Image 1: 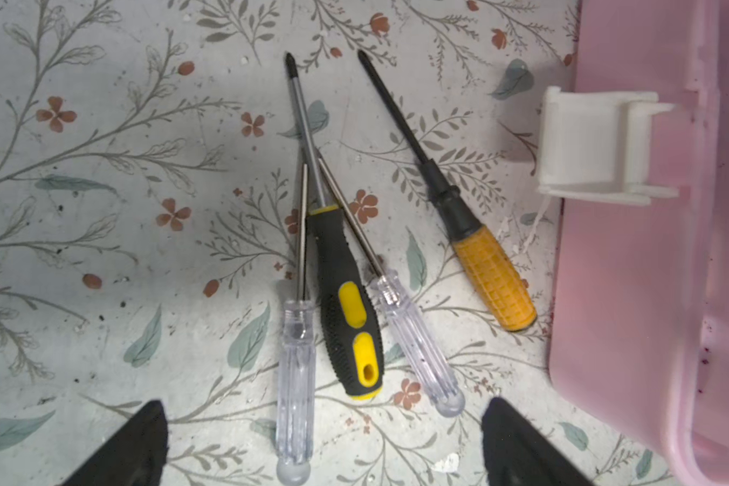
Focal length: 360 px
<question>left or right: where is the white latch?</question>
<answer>Right</answer>
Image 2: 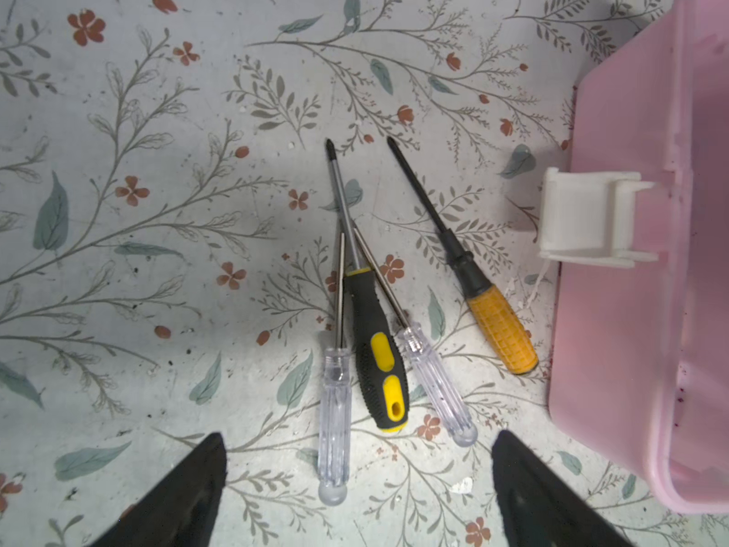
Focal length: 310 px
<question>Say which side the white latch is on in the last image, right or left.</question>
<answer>Right</answer>
